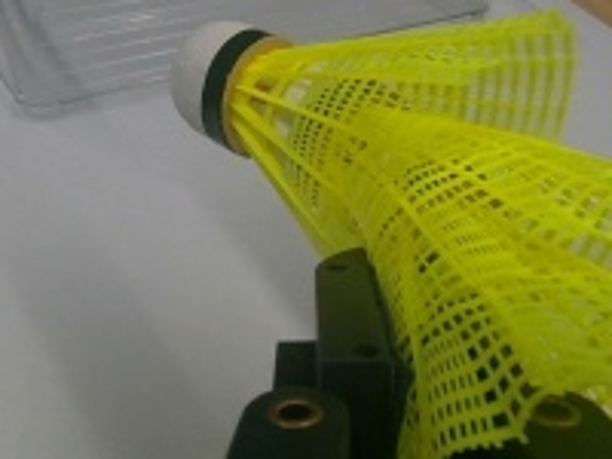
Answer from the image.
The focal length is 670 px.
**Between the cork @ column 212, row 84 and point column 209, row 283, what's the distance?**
8.6 cm

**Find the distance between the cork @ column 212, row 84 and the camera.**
14.0 cm

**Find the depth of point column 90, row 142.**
24.7 cm

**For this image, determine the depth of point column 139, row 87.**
27.4 cm

